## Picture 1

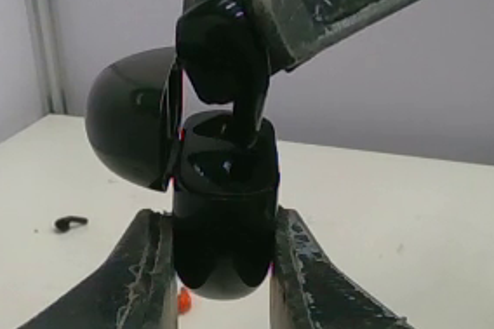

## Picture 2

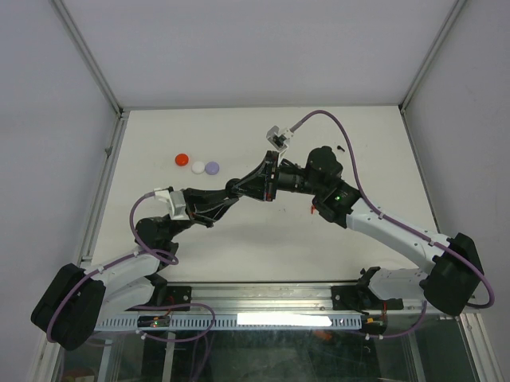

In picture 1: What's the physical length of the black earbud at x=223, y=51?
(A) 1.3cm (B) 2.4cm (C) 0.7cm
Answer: (B) 2.4cm
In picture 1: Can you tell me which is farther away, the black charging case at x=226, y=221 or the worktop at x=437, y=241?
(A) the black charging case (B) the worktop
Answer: (B) the worktop
